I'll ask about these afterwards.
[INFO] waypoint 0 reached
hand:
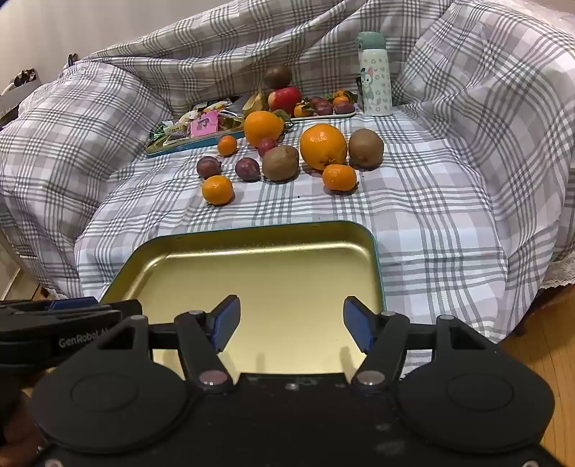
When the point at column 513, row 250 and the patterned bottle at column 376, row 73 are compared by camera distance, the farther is the patterned bottle at column 376, row 73.
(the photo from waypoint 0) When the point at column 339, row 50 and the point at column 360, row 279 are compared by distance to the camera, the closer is the point at column 360, row 279.
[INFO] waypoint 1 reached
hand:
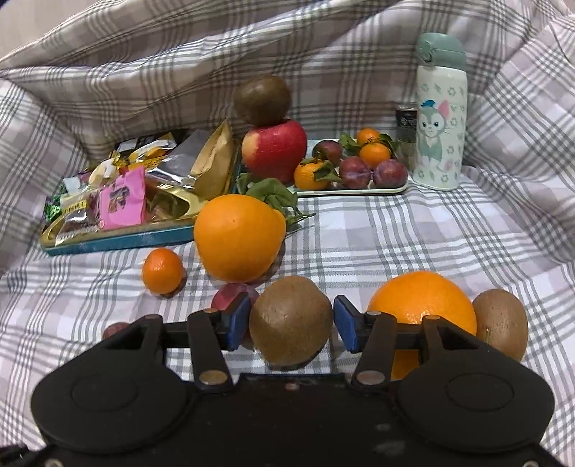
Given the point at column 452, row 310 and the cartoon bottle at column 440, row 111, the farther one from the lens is the cartoon bottle at column 440, row 111.
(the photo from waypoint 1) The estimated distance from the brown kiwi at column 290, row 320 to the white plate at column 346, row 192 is 7 inches.
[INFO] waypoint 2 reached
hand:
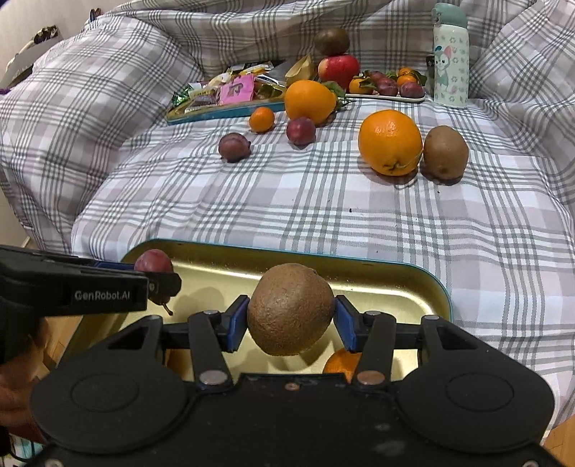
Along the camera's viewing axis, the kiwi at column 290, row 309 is 5 inches out.
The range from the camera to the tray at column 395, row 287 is 8 inches.
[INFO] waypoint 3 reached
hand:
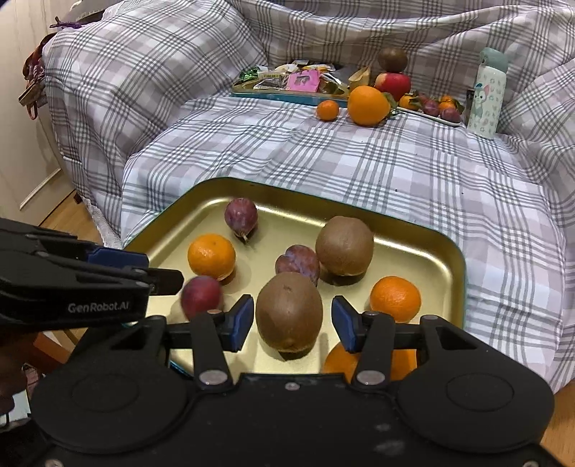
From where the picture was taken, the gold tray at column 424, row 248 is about 10 inches away.
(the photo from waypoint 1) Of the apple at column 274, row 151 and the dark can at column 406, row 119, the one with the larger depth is the dark can.
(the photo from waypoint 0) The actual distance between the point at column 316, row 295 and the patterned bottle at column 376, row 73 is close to 18 inches.
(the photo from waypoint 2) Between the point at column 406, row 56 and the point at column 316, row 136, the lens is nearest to the point at column 316, row 136.
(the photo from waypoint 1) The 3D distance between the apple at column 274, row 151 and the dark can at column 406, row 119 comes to 8 inches.
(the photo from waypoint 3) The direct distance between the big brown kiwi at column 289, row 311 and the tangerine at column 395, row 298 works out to 4 inches.
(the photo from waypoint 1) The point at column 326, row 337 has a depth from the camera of 5 inches.
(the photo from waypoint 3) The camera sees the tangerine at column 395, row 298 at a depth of 8 inches.
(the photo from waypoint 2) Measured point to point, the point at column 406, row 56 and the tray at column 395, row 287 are 19 inches apart.
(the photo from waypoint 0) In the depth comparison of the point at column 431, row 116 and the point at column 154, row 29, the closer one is the point at column 431, row 116.
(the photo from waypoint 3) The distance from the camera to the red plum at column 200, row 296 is 8 inches.
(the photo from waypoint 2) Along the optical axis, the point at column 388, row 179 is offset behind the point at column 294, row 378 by 8 inches.
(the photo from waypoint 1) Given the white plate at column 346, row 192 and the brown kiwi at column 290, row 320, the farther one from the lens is the white plate.
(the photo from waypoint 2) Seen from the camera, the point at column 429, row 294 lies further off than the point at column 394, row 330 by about 4 inches.
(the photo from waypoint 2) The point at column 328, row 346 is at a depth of 7 inches.
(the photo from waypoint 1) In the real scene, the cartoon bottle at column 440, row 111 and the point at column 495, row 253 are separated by 6 inches, point to point.
